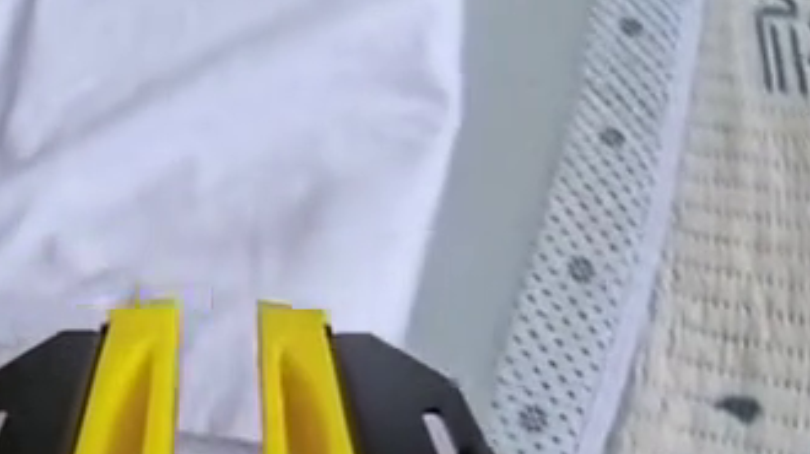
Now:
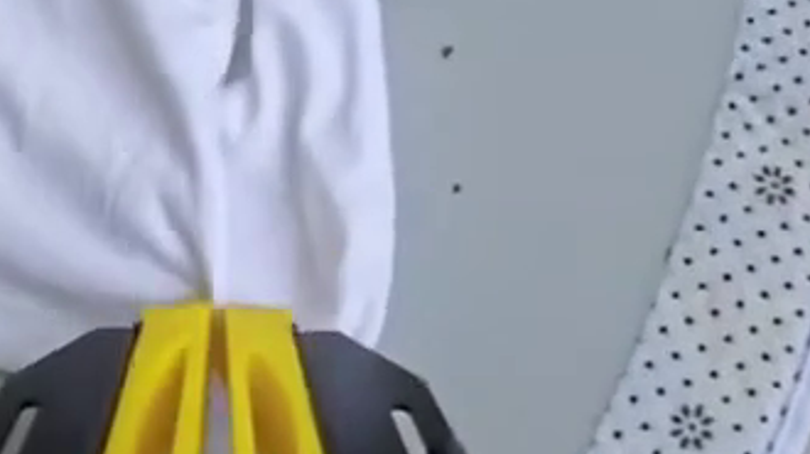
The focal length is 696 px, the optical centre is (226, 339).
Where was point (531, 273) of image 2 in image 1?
[472, 192]
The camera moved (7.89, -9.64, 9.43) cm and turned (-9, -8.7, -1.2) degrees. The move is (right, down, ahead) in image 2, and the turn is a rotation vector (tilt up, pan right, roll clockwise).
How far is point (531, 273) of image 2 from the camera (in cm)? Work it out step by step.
Match in image 1: (472, 192)
Lens distortion: too large to triangulate
Estimated depth: about 19.0 cm
